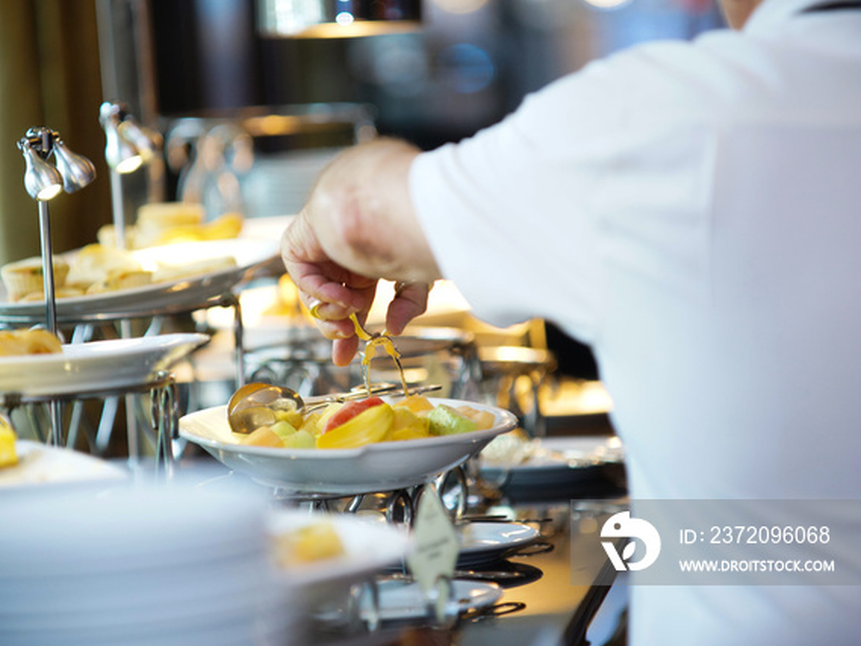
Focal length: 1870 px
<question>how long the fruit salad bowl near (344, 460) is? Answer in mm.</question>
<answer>Probably 298 millimetres.</answer>
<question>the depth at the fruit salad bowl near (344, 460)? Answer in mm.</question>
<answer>It's 1655 millimetres away.</answer>
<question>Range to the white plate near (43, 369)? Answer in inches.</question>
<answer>Its depth is about 64 inches.</answer>
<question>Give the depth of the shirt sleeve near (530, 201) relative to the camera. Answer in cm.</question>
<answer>About 147 centimetres from the camera.</answer>
